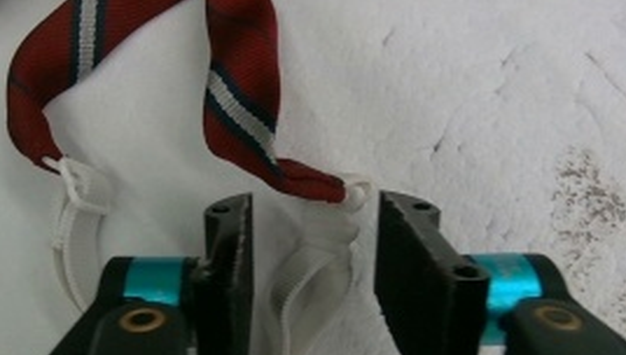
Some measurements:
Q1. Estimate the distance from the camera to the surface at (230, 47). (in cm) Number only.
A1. 10.2

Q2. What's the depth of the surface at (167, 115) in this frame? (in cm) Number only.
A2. 11.5

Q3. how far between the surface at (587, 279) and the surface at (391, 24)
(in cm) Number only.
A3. 7.4

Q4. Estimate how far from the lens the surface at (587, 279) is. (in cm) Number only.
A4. 11.9

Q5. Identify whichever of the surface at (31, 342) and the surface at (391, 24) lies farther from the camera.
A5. surface at (391, 24)

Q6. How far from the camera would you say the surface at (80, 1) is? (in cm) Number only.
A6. 10.8

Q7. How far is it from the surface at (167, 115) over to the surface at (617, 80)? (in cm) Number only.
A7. 10.6

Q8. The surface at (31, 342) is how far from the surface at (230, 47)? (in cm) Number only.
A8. 7.7

